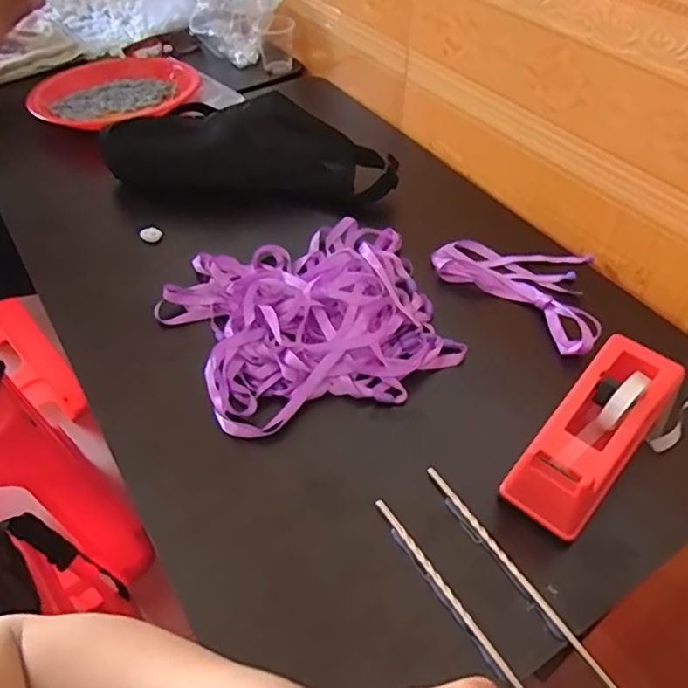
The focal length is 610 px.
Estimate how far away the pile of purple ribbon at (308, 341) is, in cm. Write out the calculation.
Edges: (161, 324), (408, 262)
Real size ≈ 24.0 cm
Apparent size = √((408 - 161)² + (324 - 262)²) = 255 px
Depth = focal length × real size / apparent size = 610 × 24.0 / 255 = 57.4 cm
